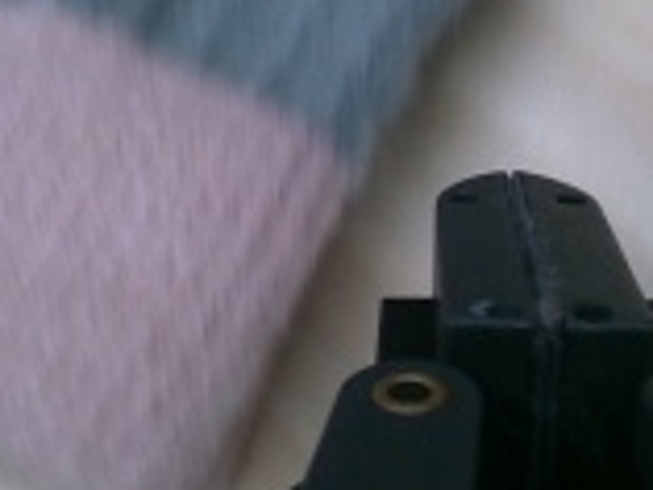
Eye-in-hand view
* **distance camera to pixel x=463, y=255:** 0.088 m
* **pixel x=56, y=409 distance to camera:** 0.126 m
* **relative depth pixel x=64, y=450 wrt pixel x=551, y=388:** 0.047 m
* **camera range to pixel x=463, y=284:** 0.083 m
